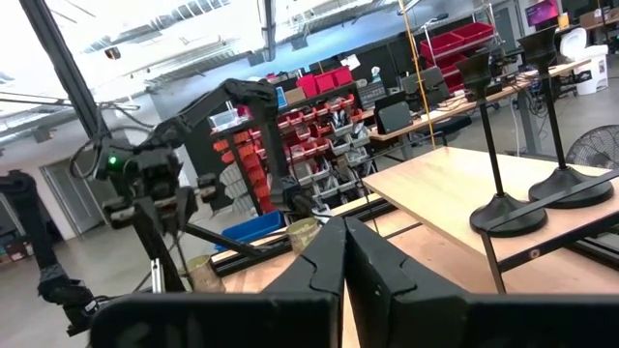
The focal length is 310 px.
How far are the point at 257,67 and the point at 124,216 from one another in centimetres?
461.2

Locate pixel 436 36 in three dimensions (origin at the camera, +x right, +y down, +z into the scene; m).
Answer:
(1.901, -2.118, 4.700)

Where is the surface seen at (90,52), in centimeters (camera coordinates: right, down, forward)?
(-270.8, -152.0, 380.5)

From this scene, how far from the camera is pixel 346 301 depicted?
53.0 cm

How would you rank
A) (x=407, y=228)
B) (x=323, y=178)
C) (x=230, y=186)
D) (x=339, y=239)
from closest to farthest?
(x=339, y=239), (x=407, y=228), (x=323, y=178), (x=230, y=186)

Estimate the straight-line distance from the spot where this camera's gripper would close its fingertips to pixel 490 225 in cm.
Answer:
25.6

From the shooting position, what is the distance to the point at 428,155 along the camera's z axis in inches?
25.69

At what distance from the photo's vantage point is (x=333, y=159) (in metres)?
2.53

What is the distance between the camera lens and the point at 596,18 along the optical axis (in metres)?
4.23

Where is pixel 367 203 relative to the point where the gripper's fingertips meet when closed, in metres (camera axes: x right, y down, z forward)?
(0.147, 0.058, 0.772)

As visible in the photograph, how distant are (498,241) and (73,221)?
19.014 feet

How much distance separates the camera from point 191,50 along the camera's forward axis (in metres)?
4.44

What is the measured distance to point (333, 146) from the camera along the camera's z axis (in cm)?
243.7

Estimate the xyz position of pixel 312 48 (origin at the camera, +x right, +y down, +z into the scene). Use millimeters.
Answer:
(31, -1937, 4743)

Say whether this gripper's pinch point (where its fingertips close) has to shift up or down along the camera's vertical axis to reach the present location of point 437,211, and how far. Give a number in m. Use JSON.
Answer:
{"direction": "down", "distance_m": 0.026}

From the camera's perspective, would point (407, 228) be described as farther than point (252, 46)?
No

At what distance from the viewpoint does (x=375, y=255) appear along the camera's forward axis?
7.3cm

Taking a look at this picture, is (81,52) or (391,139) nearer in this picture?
(391,139)

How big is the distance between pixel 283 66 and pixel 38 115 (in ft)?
11.55

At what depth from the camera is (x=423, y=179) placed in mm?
532

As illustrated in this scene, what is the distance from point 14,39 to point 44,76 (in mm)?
706

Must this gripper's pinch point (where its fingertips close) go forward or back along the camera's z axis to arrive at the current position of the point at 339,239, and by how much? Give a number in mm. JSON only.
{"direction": "back", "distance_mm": 25}

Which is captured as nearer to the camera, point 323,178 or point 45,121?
point 323,178

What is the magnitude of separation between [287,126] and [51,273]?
184.1 cm

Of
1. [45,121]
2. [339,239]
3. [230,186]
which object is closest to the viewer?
[339,239]

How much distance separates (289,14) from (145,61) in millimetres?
2112

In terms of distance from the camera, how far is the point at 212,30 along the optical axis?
4230 millimetres
